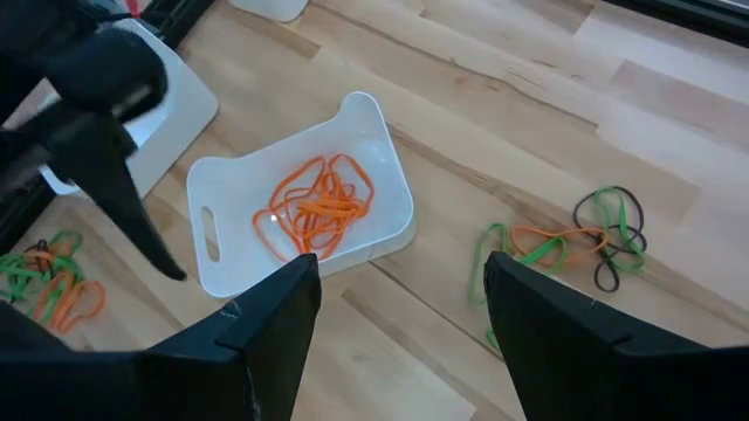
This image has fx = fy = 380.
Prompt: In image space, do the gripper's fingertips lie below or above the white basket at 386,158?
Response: Below.

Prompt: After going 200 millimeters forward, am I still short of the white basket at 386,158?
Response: Yes.

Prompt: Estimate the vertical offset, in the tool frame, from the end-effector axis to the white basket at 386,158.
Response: 35 millimeters down.

